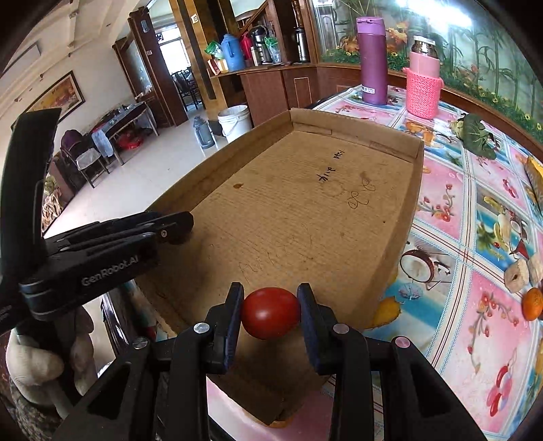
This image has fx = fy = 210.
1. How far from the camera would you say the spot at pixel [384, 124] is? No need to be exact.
11 in
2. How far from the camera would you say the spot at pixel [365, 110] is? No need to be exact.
13 in
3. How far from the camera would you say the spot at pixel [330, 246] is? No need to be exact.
6 in
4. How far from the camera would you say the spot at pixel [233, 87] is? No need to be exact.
66 in
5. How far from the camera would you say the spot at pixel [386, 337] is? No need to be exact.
4 in
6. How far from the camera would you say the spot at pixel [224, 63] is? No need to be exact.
51 in
